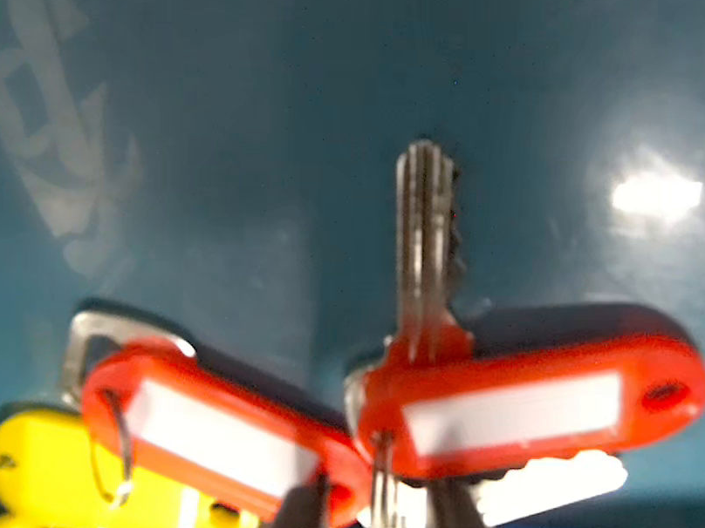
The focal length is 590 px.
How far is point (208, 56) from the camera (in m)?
0.066
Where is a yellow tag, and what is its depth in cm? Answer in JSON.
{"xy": [167, 520], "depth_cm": 9.6}
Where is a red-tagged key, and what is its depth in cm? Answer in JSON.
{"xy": [214, 436], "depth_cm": 8.8}
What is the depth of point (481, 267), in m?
0.075
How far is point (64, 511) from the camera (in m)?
0.096
